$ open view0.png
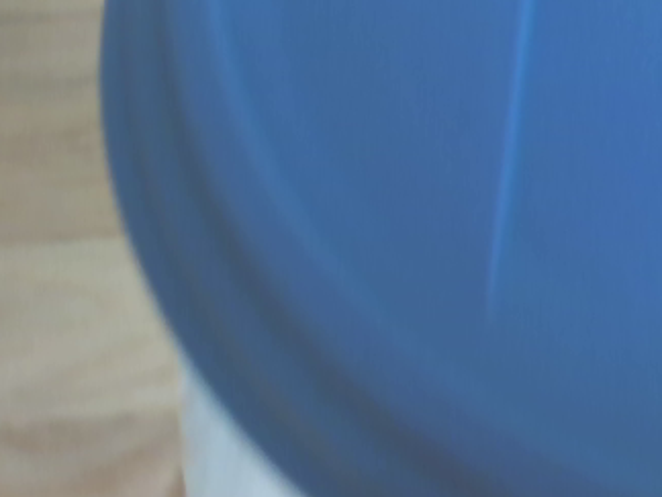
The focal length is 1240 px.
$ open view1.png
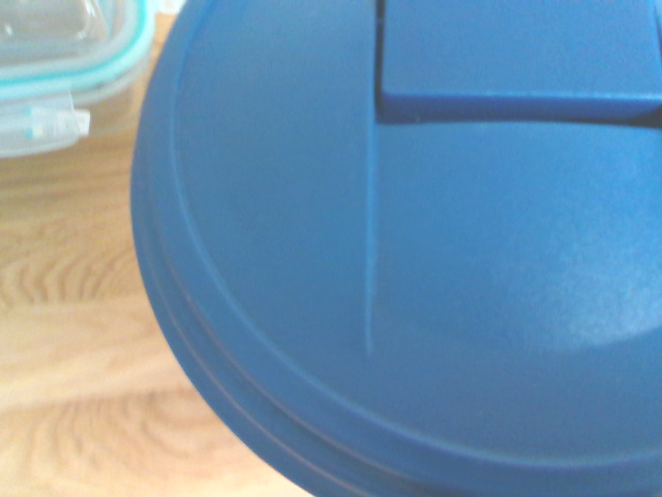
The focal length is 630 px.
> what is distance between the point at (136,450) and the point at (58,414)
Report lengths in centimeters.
4.1 cm
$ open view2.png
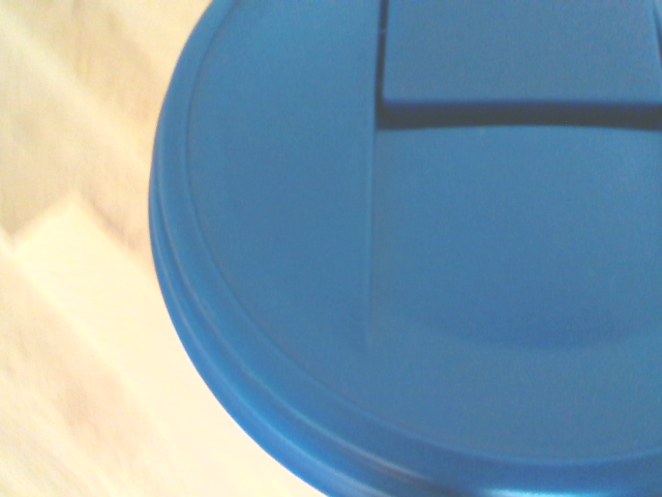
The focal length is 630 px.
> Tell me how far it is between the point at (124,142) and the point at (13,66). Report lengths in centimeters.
8.1 cm
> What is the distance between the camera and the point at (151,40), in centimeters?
39.7 cm
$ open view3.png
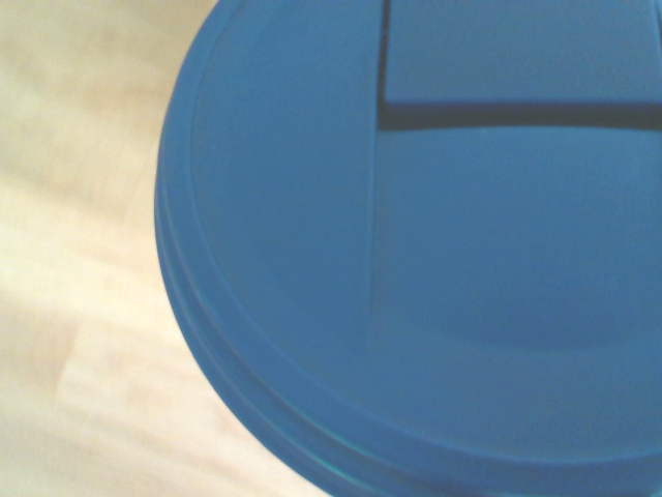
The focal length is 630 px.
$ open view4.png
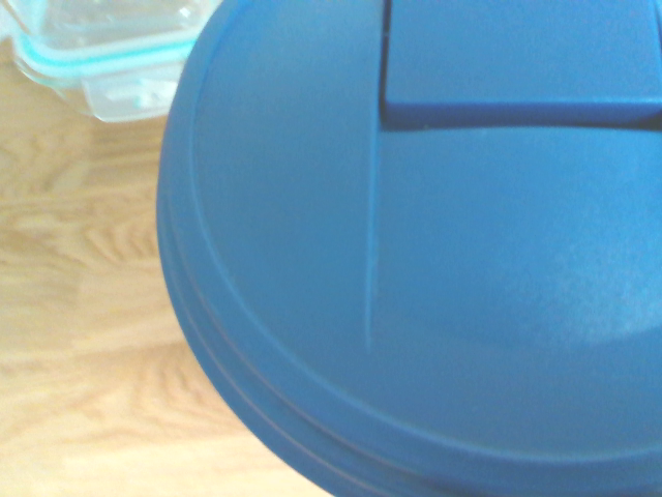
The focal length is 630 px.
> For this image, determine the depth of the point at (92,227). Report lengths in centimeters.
35.8 cm
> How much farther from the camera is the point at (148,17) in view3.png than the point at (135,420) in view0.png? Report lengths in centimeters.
5.2 cm
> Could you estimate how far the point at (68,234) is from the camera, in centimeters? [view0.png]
35.2 cm
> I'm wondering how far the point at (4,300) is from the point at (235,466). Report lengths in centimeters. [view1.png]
14.5 cm
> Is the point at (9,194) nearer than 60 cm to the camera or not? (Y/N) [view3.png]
Y
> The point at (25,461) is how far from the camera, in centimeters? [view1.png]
29.0 cm
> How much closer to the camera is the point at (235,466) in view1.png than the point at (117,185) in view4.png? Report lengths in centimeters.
7.5 cm
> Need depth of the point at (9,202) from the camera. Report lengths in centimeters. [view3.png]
36.3 cm
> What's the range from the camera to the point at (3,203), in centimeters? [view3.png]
36.3 cm
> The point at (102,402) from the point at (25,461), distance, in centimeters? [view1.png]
4.1 cm
